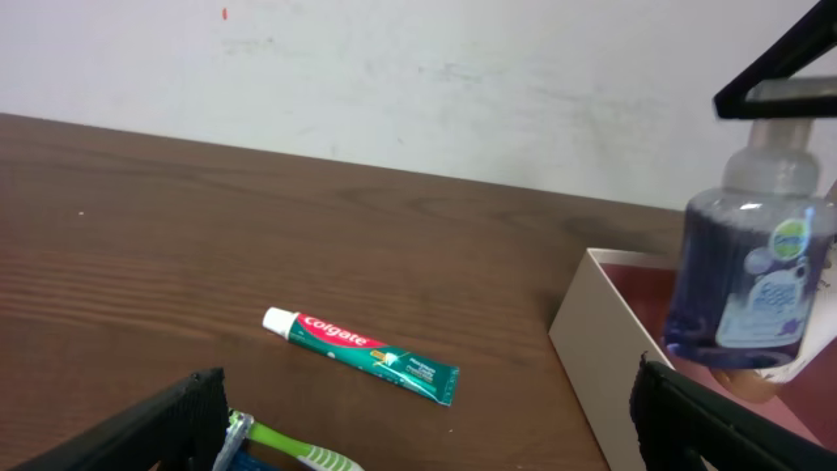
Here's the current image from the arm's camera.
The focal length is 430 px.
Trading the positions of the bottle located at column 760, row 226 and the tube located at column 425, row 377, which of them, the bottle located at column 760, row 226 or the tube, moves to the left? the bottle
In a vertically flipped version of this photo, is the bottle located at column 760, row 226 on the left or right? right
